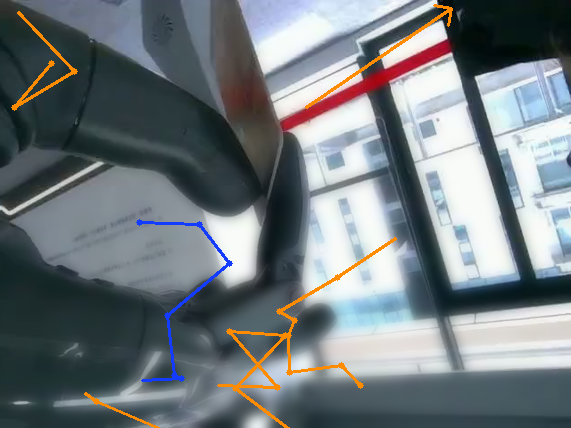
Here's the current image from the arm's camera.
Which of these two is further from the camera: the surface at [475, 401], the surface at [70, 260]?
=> the surface at [70, 260]
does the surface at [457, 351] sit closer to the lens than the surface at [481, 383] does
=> no
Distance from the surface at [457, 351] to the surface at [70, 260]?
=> 12.7 feet
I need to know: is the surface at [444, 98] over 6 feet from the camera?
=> yes
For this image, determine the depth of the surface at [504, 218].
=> 10.7 feet
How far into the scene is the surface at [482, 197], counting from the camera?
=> 11.0 feet
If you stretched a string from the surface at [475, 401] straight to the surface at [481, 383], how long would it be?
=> 0.5 feet
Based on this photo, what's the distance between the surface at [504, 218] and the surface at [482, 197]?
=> 0.8 feet
